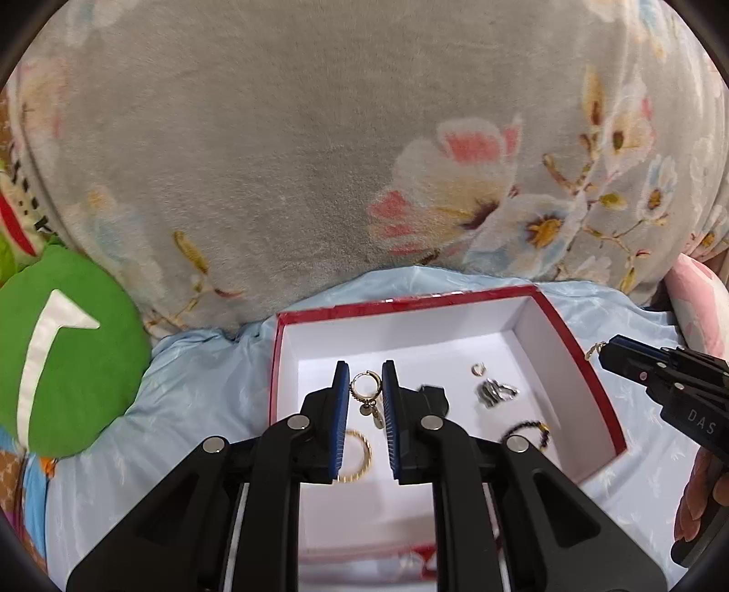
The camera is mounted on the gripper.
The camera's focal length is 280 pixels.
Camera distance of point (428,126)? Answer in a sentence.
Relative to the camera, point (428,126) sits at a depth of 226mm.
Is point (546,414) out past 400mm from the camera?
no
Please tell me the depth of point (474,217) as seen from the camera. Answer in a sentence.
In this image, the depth of point (474,217) is roughly 319mm.
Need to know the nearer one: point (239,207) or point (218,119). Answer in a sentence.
Of point (239,207) and point (218,119), nearest the camera position is point (218,119).
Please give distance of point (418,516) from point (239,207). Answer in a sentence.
Going straight from point (418,516) to point (239,207) covers 366mm.
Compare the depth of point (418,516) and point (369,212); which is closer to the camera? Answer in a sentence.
Comparing point (418,516) and point (369,212), the smaller distance from the camera belongs to point (418,516).
